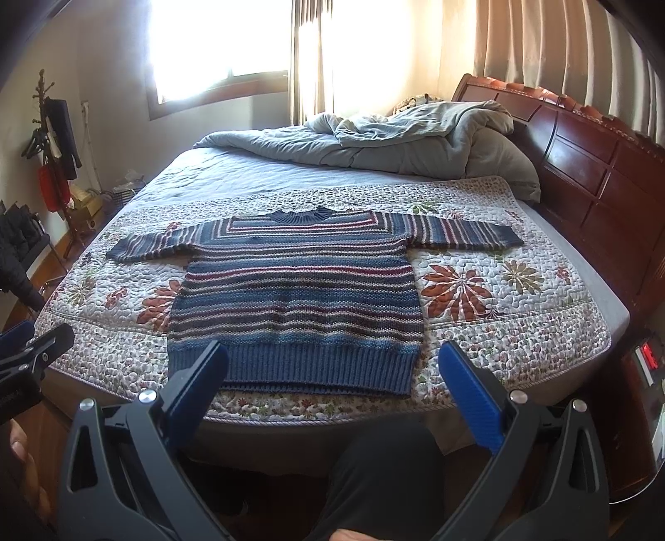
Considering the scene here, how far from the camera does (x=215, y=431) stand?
1.019ft

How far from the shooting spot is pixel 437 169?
92.3cm

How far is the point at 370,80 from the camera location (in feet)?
5.53

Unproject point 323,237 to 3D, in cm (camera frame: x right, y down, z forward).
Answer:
(-2.5, -9.0, 63.6)

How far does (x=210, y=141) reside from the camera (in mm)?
1418

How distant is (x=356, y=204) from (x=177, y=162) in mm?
1233

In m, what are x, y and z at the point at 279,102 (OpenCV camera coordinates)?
(-0.458, -1.442, 1.776)

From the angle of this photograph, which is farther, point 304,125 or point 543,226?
point 304,125

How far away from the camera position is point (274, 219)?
72.3cm

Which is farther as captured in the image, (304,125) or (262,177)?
(304,125)

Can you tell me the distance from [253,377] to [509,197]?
1051 millimetres

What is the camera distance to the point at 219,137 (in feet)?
4.49

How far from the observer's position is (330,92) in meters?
1.63

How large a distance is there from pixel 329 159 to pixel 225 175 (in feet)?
1.67

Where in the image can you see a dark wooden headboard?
(589, 166)

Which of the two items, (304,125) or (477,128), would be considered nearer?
(477,128)

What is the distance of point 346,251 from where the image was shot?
57.5 cm

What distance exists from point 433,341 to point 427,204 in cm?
51.4
